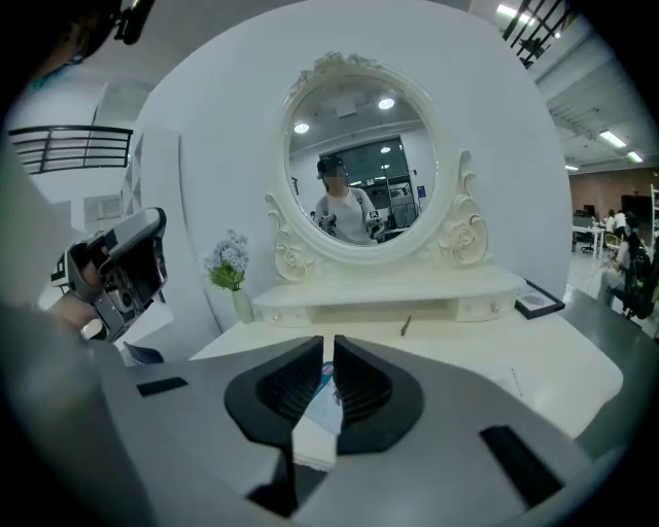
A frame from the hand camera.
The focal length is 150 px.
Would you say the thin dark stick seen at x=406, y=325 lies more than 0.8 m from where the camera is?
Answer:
No.
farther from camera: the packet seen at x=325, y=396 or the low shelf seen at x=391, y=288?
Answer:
low shelf
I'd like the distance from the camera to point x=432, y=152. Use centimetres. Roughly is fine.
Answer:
33
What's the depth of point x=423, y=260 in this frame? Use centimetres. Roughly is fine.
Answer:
39
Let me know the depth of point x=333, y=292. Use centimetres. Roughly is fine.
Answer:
42
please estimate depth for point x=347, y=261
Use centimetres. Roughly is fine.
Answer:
45
